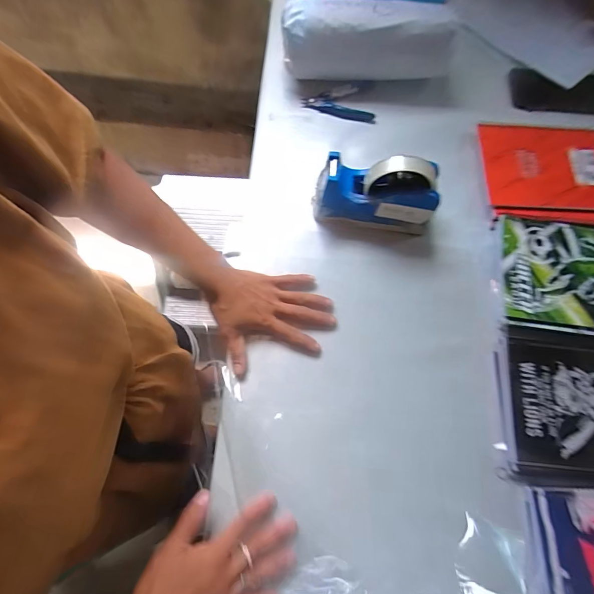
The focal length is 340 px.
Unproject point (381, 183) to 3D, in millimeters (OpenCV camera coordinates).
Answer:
(110, -148, 439)

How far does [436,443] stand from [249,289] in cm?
29.6

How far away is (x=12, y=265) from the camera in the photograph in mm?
197

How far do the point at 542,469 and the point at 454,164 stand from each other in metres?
0.427

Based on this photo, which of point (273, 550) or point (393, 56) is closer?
point (273, 550)

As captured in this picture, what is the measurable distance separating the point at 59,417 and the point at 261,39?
3.568 feet

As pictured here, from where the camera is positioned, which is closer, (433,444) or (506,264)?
(433,444)

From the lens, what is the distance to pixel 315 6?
0.491m

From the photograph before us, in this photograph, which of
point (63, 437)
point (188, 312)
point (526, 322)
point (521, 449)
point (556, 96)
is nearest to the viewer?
point (63, 437)

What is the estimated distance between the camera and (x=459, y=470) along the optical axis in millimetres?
401

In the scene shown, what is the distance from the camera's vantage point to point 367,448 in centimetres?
41.1

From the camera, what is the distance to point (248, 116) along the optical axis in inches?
46.65

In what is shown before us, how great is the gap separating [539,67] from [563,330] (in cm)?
45.6

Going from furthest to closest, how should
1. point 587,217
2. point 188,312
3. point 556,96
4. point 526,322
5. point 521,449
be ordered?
point 188,312, point 556,96, point 587,217, point 526,322, point 521,449

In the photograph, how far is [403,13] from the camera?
0.488m

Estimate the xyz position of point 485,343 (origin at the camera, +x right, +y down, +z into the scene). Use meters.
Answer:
(0.245, 0.060, 0.439)

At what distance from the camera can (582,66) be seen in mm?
592

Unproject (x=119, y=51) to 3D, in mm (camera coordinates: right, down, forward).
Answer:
(-555, -766, 1055)

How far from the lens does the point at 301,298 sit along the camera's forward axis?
1.445 ft

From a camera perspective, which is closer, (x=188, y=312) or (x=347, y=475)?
(x=347, y=475)

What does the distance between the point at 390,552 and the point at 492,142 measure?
0.579m

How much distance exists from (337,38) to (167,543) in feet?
2.135

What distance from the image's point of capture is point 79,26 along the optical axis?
3.247ft
